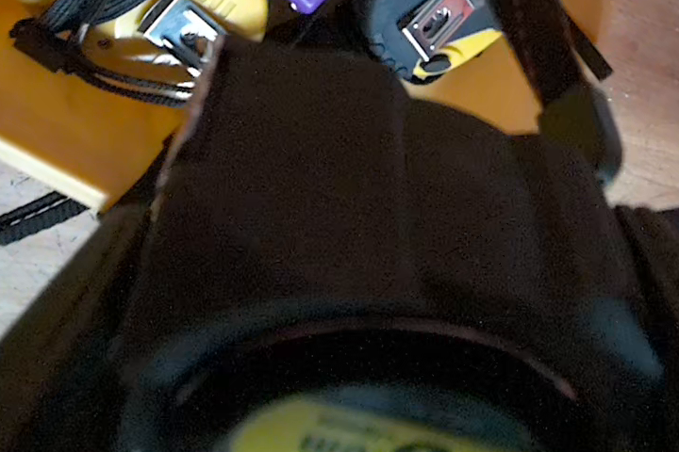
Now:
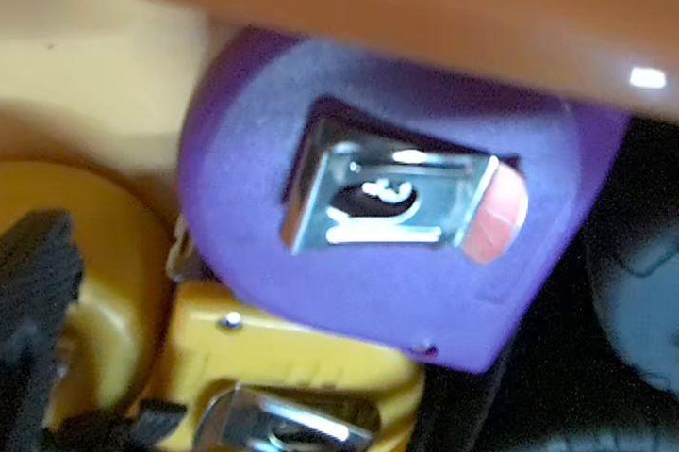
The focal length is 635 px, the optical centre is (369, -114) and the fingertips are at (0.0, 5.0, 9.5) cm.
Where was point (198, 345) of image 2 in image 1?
out of view
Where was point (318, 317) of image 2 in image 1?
out of view
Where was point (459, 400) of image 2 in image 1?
[284, 35]
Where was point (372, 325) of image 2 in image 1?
out of view
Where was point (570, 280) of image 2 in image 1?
out of view
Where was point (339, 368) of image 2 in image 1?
[234, 3]
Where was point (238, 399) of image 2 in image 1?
[173, 5]
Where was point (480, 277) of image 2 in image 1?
out of view
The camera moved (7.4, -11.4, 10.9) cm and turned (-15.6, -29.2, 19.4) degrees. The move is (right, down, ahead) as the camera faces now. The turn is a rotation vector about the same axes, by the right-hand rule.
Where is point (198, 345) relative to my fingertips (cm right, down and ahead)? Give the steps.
In image 1: out of view, so can't triangulate
Estimated depth ≈ 11.4 cm
Right of the camera ≈ -3.1 cm
Down from the camera ≈ 7.8 cm
From the fingertips = (right, down, depth) - fingertips = (-3.1, 7.8, 11.4) - (0.0, 5.0, 9.5) = (-3.1, 2.8, 1.9) cm
Between the fingers? no
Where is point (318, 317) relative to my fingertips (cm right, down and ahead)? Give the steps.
In image 1: out of view, so can't triangulate
Estimated depth ≈ 10.0 cm
Right of the camera ≈ -0.8 cm
Down from the camera ≈ 6.4 cm
From the fingertips = (right, down, depth) - fingertips = (-0.8, 6.4, 10.0) - (0.0, 5.0, 9.5) = (-0.8, 1.4, 0.5) cm
Between the fingers? maybe
